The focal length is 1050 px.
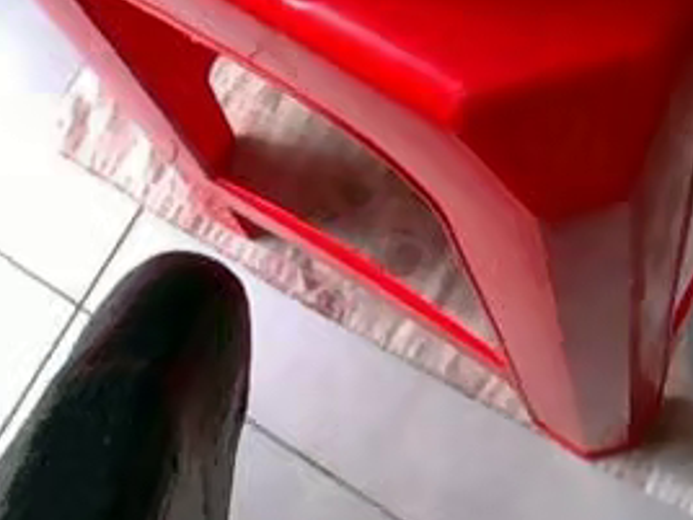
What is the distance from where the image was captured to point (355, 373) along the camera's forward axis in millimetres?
694

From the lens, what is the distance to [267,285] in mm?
721

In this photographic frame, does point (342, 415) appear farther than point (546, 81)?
Yes

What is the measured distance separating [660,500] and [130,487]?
2.021 ft

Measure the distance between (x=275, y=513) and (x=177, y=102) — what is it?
28.9cm

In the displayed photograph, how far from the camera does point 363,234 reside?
2.326 feet

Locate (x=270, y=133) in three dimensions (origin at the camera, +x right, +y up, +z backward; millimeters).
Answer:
(-52, 87, -740)

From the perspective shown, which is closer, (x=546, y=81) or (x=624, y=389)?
(x=546, y=81)

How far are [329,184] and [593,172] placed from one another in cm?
46.6

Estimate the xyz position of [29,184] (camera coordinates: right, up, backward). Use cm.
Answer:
(-23.3, 5.4, -78.6)

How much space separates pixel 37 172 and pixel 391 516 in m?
0.36

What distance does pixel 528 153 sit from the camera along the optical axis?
25.5 cm

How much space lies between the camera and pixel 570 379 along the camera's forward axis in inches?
17.24

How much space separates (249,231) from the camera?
71.1 cm

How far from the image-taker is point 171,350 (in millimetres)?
79

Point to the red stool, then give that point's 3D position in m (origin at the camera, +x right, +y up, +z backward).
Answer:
(458,14), at (0.026, 0.057, -0.246)

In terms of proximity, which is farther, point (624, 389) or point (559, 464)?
point (559, 464)

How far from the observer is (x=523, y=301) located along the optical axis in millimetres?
357
